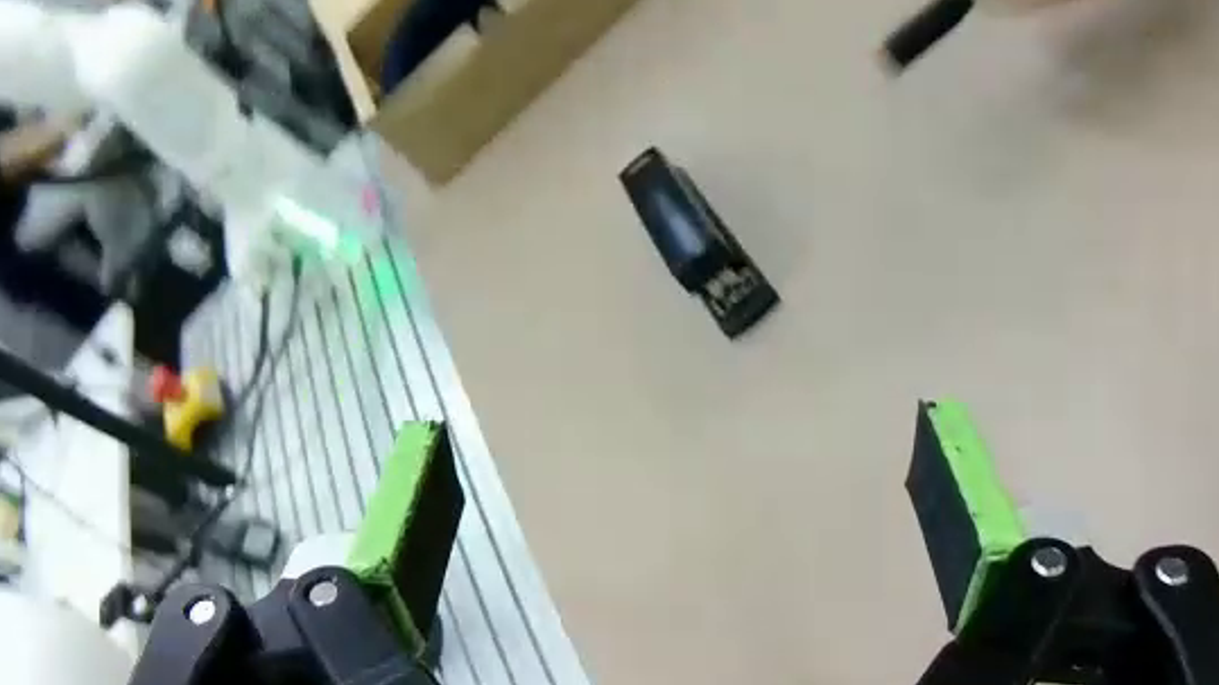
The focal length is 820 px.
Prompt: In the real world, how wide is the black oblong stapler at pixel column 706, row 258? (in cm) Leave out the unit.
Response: 3.2

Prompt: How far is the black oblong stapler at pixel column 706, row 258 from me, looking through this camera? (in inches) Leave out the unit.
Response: 14.7

